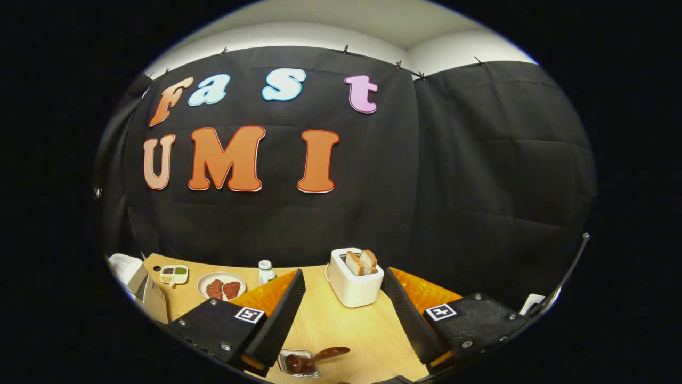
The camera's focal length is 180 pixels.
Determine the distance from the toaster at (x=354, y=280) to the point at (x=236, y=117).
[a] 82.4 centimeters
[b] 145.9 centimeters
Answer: [a] 82.4 centimeters
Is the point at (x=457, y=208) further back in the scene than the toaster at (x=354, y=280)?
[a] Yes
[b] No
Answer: [a] Yes
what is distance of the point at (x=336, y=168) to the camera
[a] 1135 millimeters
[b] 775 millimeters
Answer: [b] 775 millimeters
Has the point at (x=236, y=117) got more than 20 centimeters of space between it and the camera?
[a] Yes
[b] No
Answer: [a] Yes
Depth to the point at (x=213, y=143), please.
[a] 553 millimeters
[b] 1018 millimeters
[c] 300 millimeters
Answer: [a] 553 millimeters
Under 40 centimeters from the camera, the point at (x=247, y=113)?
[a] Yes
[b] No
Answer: [b] No
